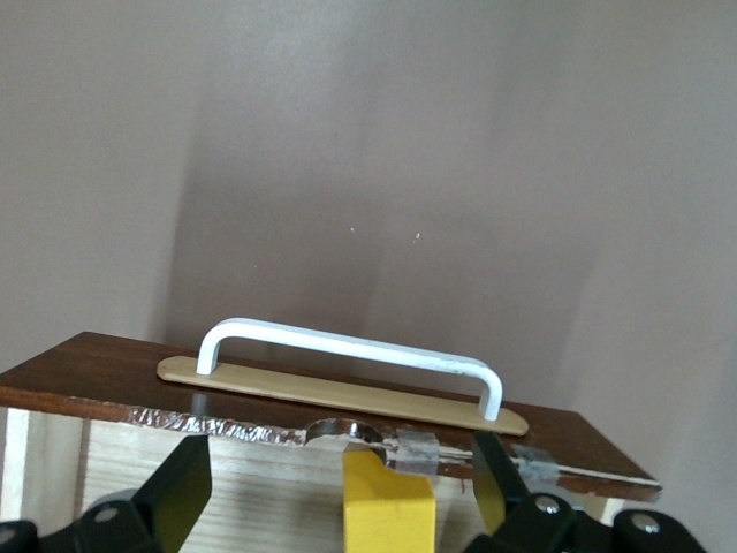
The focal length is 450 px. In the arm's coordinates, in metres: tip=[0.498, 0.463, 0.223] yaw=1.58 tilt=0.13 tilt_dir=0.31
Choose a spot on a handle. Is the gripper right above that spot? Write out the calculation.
Handle: pixel (351, 351)
Going straight down, the gripper lands at: (343, 357)
Gap right in the picture ≈ 0.004 m
Gap up in the picture ≈ 0.003 m
Picture right, in the arm's axes = (cos(yaw), sin(yaw)) = (cos(1.58), sin(1.58)) = (-0.009, 1.000)
Picture up, in the arm's axes = (-sin(yaw), cos(yaw)) = (-1.000, -0.009)
Move = gap right * picture right + gap up * picture up = 0.004 * (-0.009, 1.000) + 0.003 * (-1.000, -0.009) = (-0.003, 0.004) m
Target = tip + move = (0.498, 0.463) + (-0.003, 0.004) = (0.495, 0.467) m
Length of the move = sqrt((-0.003)^2 + 0.004^2) = 0.005 m
Lined up (within 0.02 m)? 0.005 < 0.02, so yes
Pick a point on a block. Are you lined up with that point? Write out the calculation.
Block: pixel (389, 507)
Going straight down, the gripper lands at: (343, 357)
Gap right in the picture ≈ 0.022 m
Gap up in the picture ≈ -0.074 m
Picture right, in the arm's axes = (cos(yaw), sin(yaw)) = (cos(1.58), sin(1.58)) = (-0.009, 1.000)
Picture up, in the arm's axes = (-sin(yaw), cos(yaw)) = (-1.000, -0.009)
Move = gap right * picture right + gap up * picture up = 0.022 * (-0.009, 1.000) + (-0.074) * (-1.000, -0.009) = (0.074, 0.023) m
Target = tip + move = (0.498, 0.463) + (0.074, 0.023) = (0.572, 0.486) m
Length of the move = sqrt(0.074^2 + 0.023^2) = 0.077 m
Lined up (within 0.02 m)? 0.077 >= 0.02, so no
